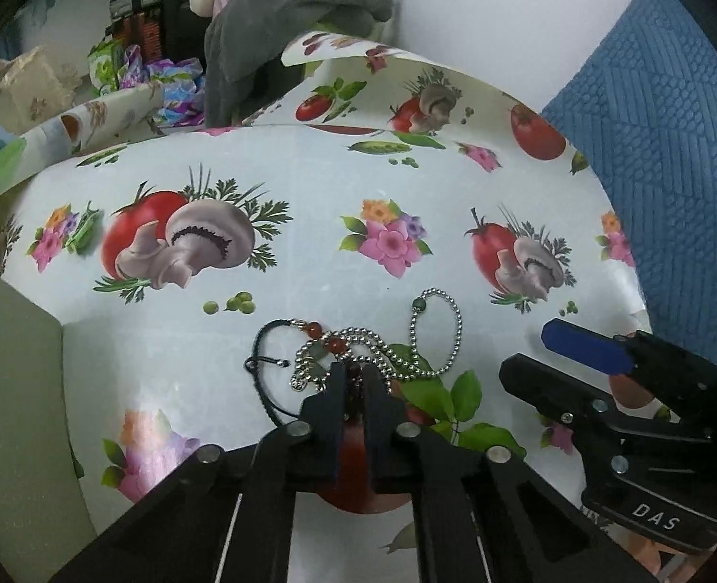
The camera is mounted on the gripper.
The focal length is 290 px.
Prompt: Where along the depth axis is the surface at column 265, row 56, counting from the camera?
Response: Estimated at 374 millimeters.

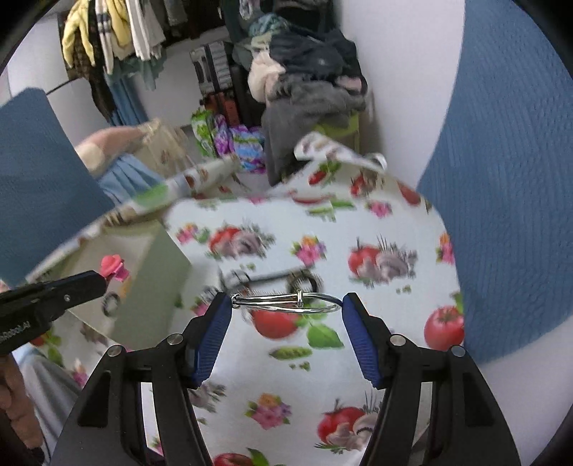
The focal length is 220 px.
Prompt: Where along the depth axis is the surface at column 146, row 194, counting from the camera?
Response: Estimated at 428 millimeters.

